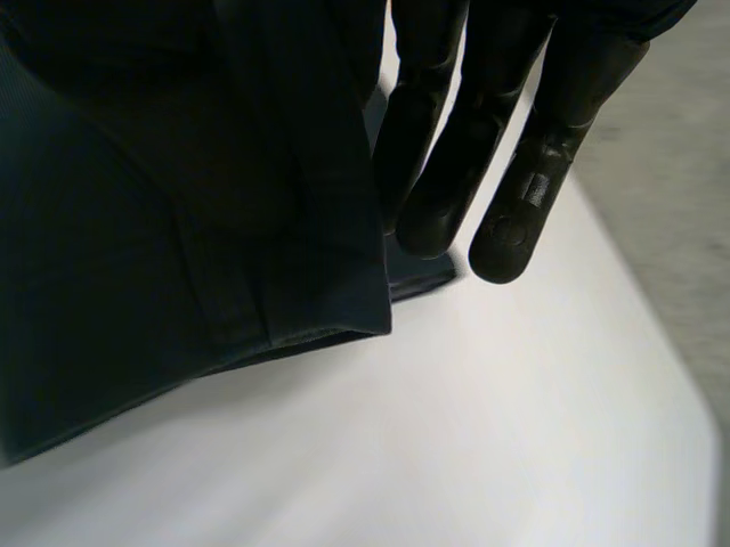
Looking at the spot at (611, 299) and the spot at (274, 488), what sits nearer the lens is the spot at (274, 488).
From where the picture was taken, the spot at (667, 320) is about 64.0 cm away.
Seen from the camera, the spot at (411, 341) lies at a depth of 28.1 cm.
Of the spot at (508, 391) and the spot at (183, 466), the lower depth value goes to the spot at (183, 466).
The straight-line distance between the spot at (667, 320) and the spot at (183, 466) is 69.0 cm.
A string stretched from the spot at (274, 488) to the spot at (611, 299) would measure 52.9 cm.
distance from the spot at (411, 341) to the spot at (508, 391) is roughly 10.4 cm
